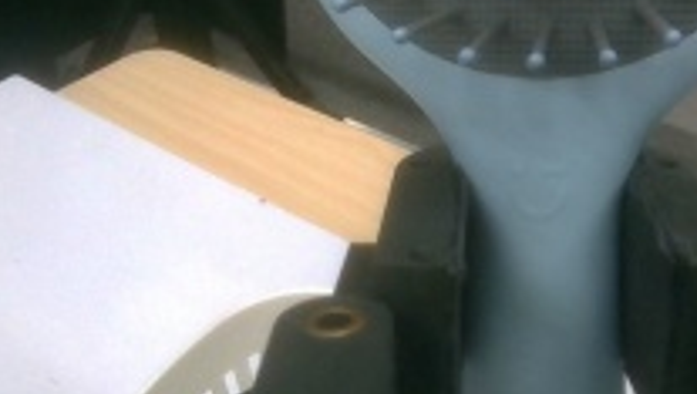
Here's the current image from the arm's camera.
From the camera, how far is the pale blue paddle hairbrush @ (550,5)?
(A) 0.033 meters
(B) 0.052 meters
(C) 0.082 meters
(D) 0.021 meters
C
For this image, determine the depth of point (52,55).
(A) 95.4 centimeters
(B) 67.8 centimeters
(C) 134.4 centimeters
C
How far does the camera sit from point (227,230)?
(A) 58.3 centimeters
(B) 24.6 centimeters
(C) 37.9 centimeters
C
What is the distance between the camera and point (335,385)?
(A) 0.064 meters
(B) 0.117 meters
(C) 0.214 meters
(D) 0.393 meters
A
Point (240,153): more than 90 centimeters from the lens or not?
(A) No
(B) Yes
A
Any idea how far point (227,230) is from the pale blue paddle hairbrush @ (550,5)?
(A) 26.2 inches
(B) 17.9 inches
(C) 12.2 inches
C
